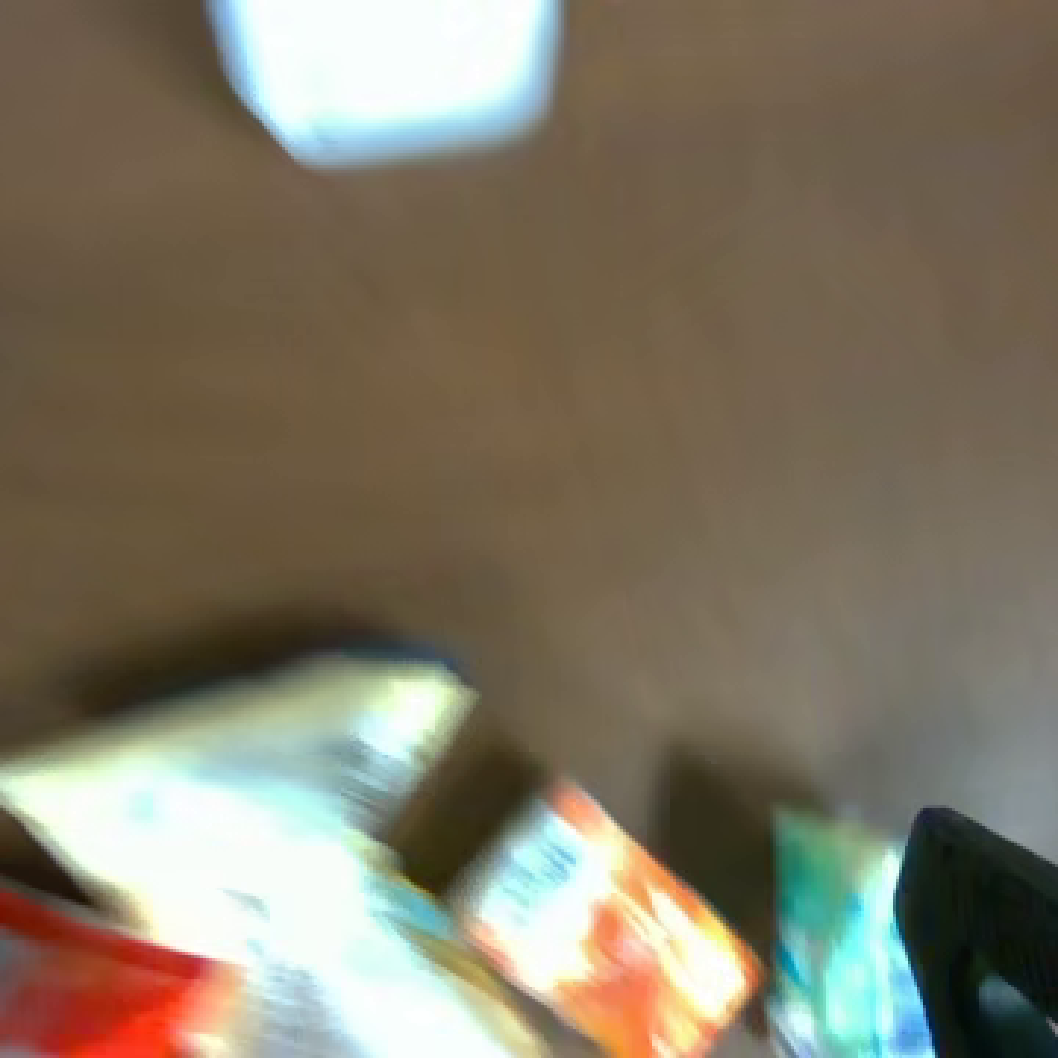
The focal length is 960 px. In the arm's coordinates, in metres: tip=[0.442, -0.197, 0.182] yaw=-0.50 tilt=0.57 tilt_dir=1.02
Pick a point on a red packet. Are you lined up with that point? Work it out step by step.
Red packet: pixel (589, 924)
Spot straight below the gripper: (414, 726)
Error right in the picture ≈ 0.048 m
Error up in the picture ≈ -0.052 m
Picture right, in the arm's axes = (cos(yaw), sin(yaw)) = (cos(-0.50), sin(-0.50)) = (0.878, -0.479)
Picture up, in the arm's axes = (-sin(yaw), cos(yaw)) = (0.479, 0.878)
Move = error right × picture right + error up × picture up = 0.048 × (0.878, -0.479) + (-0.052) × (0.479, 0.878) = (0.017, -0.069) m
Goal = tip + move = (0.442, -0.197) + (0.017, -0.069) = (0.459, -0.266) m
Length of the move = √(0.017² + (-0.069)²) = 0.071 m
Lined up (within 0.02 m)? 0.071 ≥ 0.02, so no
